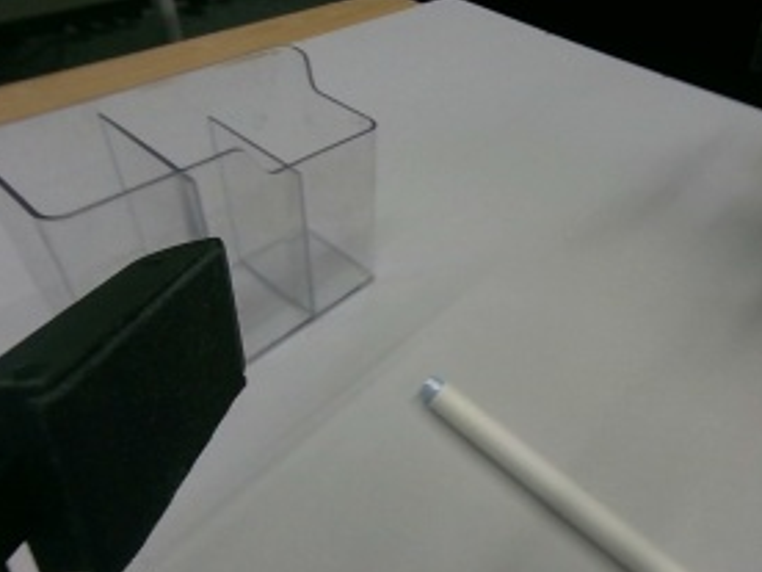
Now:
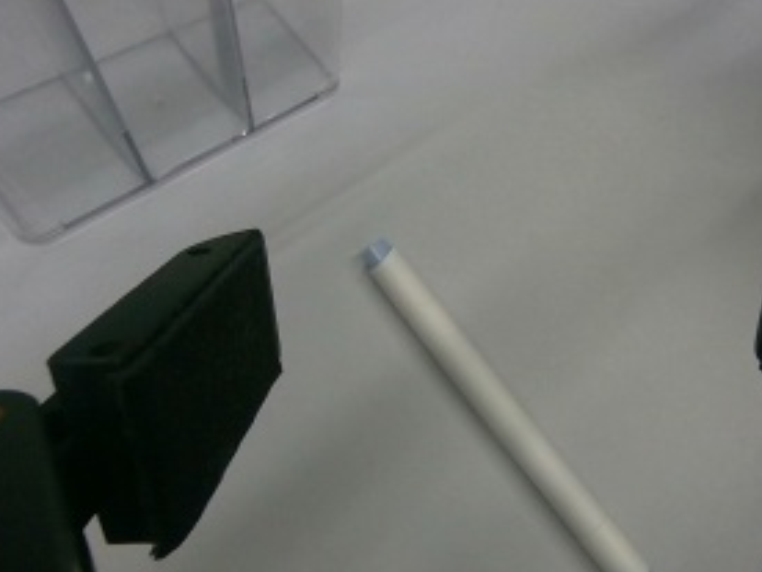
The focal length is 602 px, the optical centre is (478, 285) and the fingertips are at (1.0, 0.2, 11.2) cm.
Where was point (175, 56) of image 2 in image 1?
[247, 276]
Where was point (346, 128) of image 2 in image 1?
[387, 306]
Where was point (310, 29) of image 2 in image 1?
[349, 241]
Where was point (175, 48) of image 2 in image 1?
[247, 271]
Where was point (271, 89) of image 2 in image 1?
[323, 287]
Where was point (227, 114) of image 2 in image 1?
[292, 309]
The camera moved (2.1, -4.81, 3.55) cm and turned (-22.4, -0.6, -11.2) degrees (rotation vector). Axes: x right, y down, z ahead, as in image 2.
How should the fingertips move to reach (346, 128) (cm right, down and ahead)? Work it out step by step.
Same point in image 1: (387, 306)
Lens distortion: small
Without the rotation = (387, 306) rotated by (22.4, 0.6, 11.2) degrees = (409, 43)
Shift in y = 43 - 128 = -85 px
Pixels from centre = 43 - 285 = -242 px
Depth = (focal length * move down - pixels from centre * move ahead) / shift = (602 * (-4.81) - (-242) * 3.55) / (-85) = (-2895.62 - (-859.1)) / (-85) = -2036.52 / (-85) = 24.0 cm
Right of the camera = (x - centre x) * depth / focal length = (346 - 478) * 24.0 / 602 = -5.3 cm
Down from the camera = (y - centre y) * depth / focal length = (128 - 285) * 24.0 / 602 = -6.3 cm
From the fingertips = (right, down, depth) - fingertips = (-5.3, -6.3, 24.0) - (1.0, 0.2, 11.2) = (-6.3, -6.5, 12.8) cm
Between the fingers? no
